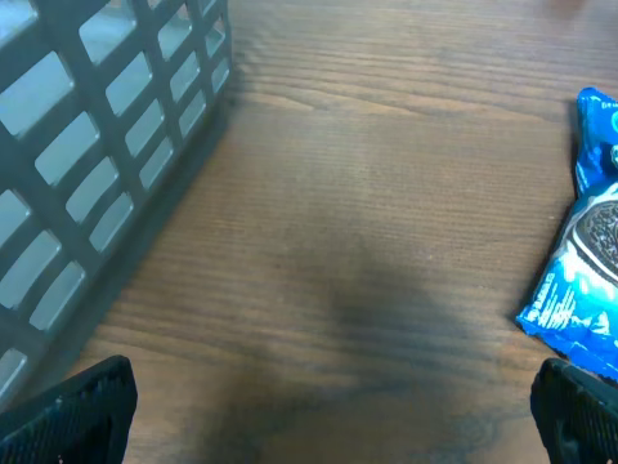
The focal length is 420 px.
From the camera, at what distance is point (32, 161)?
5.10 inches

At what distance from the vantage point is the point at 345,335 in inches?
8.04

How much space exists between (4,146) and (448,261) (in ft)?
0.642

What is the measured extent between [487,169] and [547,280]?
0.092 meters

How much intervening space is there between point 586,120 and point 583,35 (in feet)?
0.448

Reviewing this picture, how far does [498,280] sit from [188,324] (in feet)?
0.531

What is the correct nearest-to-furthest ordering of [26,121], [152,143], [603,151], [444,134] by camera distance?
[26,121] → [152,143] → [603,151] → [444,134]

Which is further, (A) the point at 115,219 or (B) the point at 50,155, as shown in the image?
(A) the point at 115,219

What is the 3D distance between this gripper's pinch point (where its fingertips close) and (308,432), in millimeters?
101

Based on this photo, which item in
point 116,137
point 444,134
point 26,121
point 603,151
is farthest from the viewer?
point 444,134

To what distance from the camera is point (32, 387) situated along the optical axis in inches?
7.17

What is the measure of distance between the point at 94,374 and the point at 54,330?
9.7 cm

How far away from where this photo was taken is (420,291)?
215 mm

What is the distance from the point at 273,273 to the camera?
0.225 meters

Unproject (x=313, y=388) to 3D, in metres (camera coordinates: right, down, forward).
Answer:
(0.002, 0.072, 0.191)

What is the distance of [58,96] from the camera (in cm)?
13.2

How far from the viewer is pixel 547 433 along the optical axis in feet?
0.286

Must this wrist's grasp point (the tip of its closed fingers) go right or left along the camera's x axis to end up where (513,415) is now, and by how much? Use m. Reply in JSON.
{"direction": "right", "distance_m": 0.087}

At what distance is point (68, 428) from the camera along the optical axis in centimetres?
7.9

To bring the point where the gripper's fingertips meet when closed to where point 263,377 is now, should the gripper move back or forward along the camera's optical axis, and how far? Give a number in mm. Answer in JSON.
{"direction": "forward", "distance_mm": 100}

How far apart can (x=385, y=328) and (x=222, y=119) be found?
7.14 inches

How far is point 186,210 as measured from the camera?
0.822ft

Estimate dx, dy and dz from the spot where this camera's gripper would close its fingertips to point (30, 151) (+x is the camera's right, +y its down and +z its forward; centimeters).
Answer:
(-8.7, -5.8, 3.2)

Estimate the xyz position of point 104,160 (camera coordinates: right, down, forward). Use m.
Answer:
(-0.082, -0.029, 0.171)

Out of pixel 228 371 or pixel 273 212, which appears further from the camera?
pixel 273 212

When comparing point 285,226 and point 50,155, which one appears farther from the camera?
point 285,226

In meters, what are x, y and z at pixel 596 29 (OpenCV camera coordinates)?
(0.244, -0.172, 0.340)
